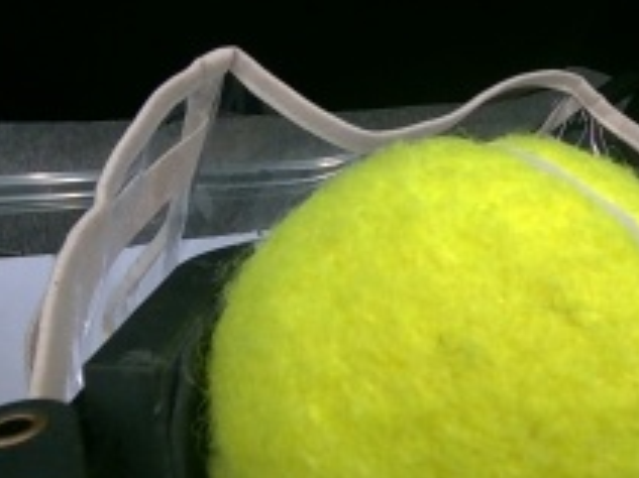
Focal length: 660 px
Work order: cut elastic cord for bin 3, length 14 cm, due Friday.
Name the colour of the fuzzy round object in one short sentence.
It is bright yellow-green.
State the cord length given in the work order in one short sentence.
The cord length is 14 cm.
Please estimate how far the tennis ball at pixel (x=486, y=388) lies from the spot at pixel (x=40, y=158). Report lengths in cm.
Roughly 147.2 centimetres
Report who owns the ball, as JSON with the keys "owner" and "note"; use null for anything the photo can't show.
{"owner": null, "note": "The photo can't show who owns the ball."}
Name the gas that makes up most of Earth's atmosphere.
Nitrogen
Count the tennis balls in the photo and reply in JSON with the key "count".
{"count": 1}
